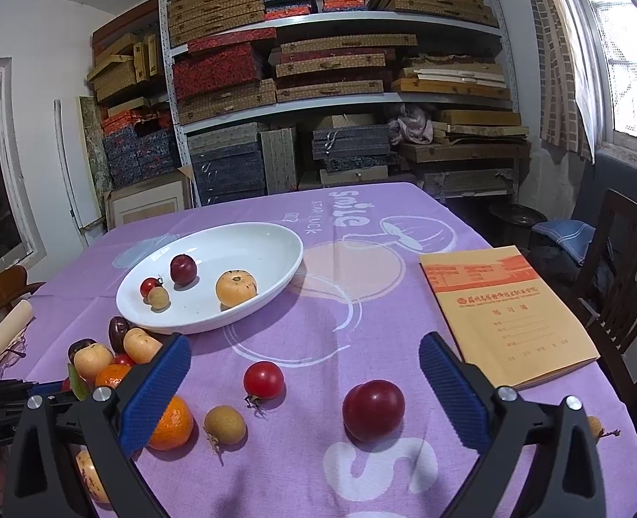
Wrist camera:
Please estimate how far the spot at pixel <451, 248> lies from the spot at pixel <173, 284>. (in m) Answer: 0.399
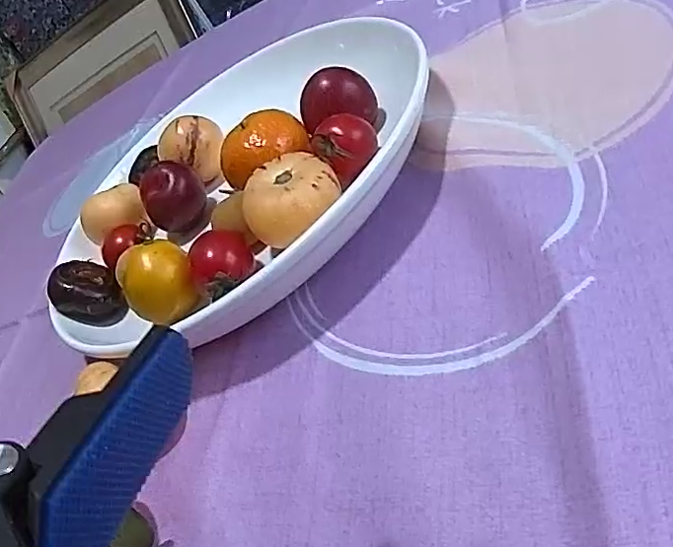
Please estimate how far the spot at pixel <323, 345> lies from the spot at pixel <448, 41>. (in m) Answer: 0.224
